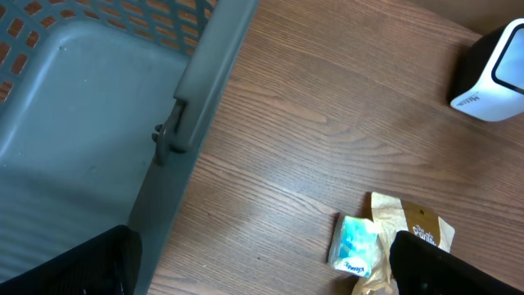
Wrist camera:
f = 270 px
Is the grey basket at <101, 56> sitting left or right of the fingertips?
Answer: left
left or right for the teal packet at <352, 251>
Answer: right
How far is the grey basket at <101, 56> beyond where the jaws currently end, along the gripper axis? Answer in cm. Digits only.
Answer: 29.5
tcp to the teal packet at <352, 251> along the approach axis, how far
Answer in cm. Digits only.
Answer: 18.4
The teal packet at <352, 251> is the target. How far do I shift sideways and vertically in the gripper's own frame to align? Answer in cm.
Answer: right 11.8; down 20.3
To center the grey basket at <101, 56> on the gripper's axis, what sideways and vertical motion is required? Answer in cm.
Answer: left 21.4; up 2.7
